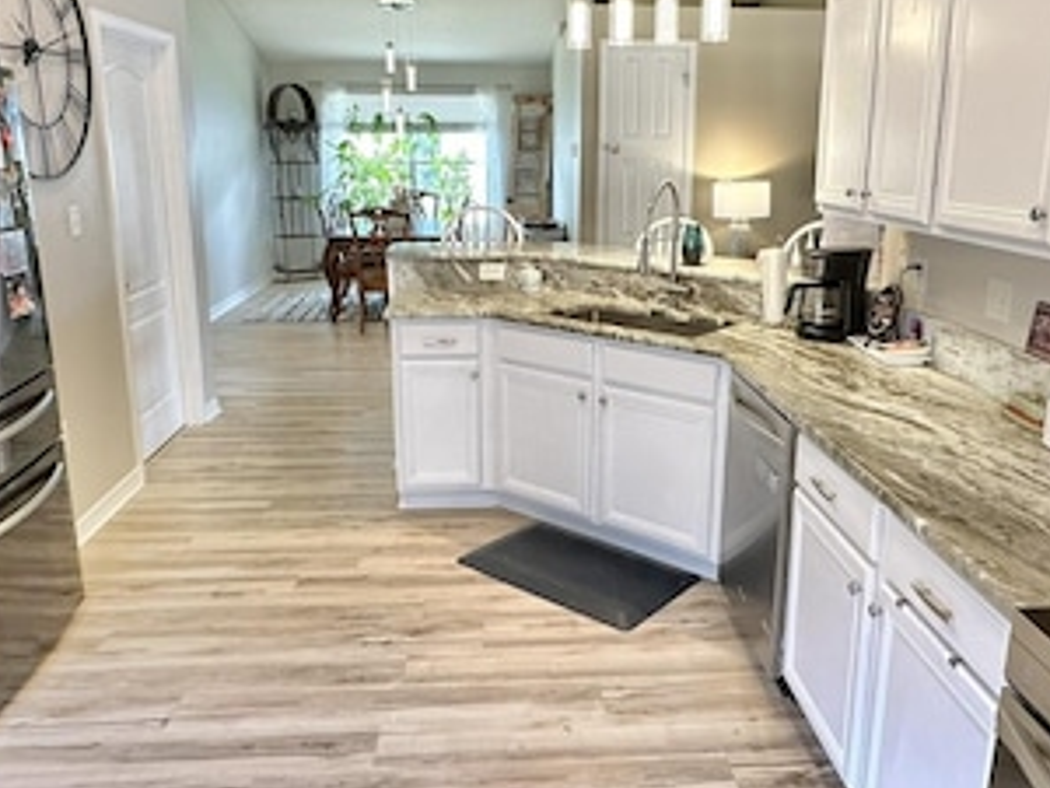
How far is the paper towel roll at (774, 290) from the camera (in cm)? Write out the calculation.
Endpoints: (774, 247), (774, 325)
Real span ≈ 29.0 cm
Apparent span = 325 − 247 = 78 px
Focal length ≈ 900 px
Distance = focal length × real span ÷ apparent span = 900 × 29.0 ÷ 78 = 334.6 cm
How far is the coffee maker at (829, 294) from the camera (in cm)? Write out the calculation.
Endpoints: (829, 246), (829, 341)
Real span ≈ 32.1 cm
Apparent span = 341 − 246 = 95 px
Distance = focal length × real span ÷ apparent span = 900 × 32.1 ÷ 95 = 304.1 cm
